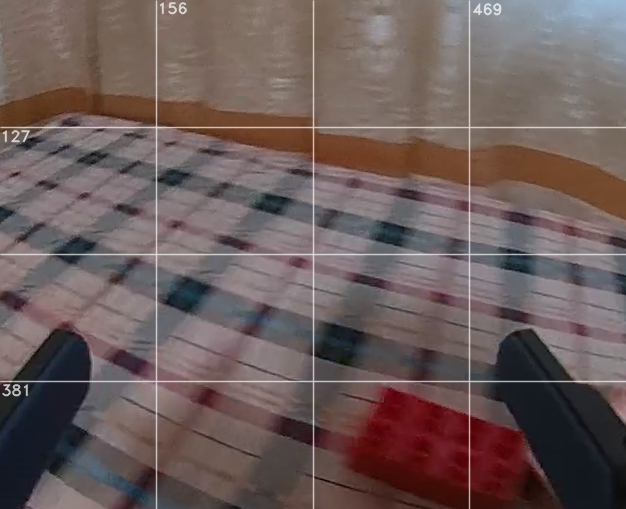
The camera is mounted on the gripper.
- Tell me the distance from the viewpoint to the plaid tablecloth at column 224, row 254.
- 28.6 cm
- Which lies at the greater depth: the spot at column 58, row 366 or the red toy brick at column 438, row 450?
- The red toy brick at column 438, row 450
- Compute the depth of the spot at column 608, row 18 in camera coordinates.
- 28.0 cm
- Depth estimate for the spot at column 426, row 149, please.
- 36.3 cm
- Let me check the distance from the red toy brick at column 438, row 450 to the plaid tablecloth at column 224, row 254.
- 17.2 cm
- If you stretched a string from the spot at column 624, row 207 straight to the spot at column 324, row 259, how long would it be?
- 25.2 cm
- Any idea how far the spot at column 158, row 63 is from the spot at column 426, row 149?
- 24.5 cm
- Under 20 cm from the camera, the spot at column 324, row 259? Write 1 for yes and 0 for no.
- 0
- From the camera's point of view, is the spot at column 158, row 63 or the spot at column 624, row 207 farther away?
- The spot at column 158, row 63
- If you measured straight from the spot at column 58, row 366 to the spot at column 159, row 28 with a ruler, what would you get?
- 37.0 cm
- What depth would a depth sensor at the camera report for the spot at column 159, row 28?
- 37.6 cm
